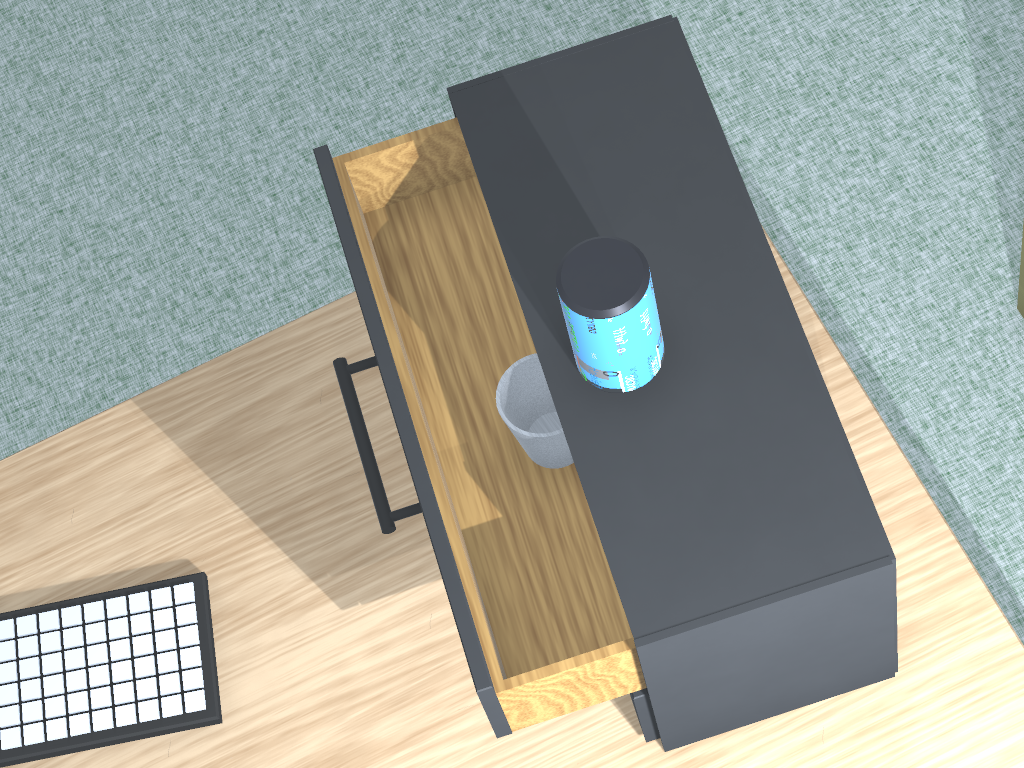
The distance from the camera to the can at x=611, y=313 is 1.71 meters.
The distance from the camera to the surface at x=830, y=69 is 2.97 meters.
The range from the camera to the surface at x=457, y=591 is 1.77 meters.
The surface at x=990, y=577 sits 2.64 meters from the camera.
The z-distance from the camera to the surface at x=517, y=612 is 1.86 meters.
The distance from the camera to the surface at x=710, y=273 is 1.85 meters.
